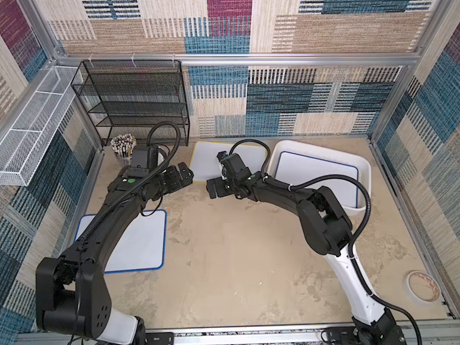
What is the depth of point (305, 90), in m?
1.106
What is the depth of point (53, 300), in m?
0.429
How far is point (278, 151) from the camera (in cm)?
111.8
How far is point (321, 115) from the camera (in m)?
1.200
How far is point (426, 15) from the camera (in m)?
0.882
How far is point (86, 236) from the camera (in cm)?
48.7
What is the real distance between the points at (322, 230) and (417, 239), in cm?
59.9
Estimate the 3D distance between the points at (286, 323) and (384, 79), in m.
0.906
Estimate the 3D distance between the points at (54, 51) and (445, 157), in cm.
126.0
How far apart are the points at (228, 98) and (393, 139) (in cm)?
67.9
